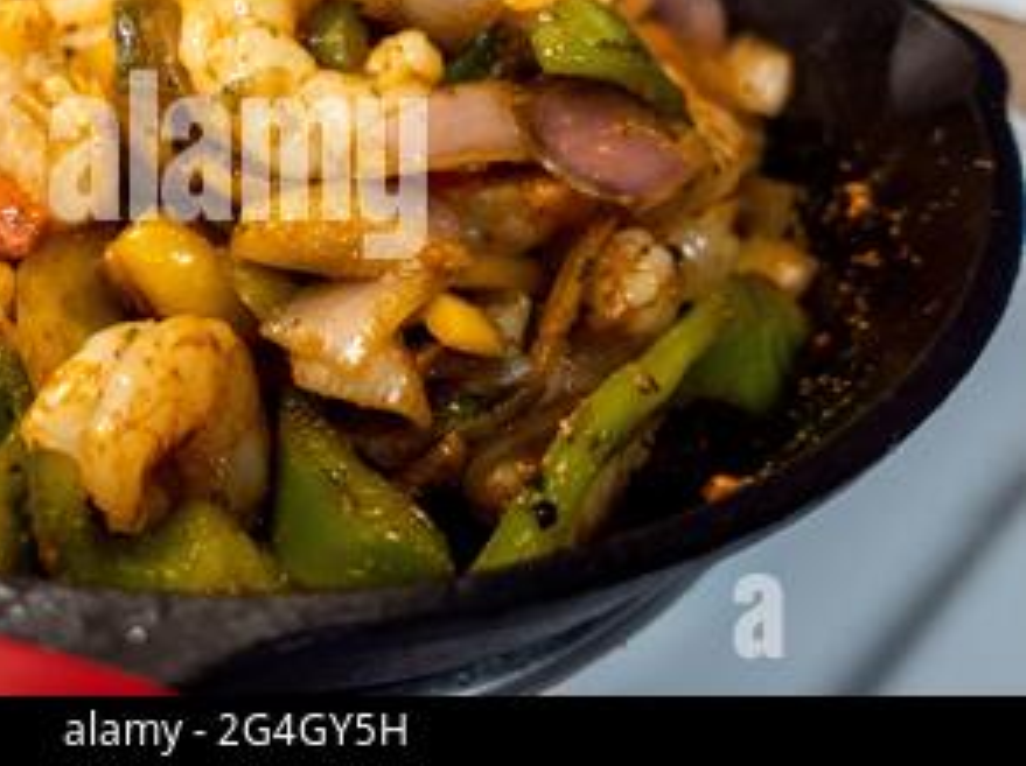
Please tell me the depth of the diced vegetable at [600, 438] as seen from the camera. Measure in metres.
Approx. 0.413 meters.
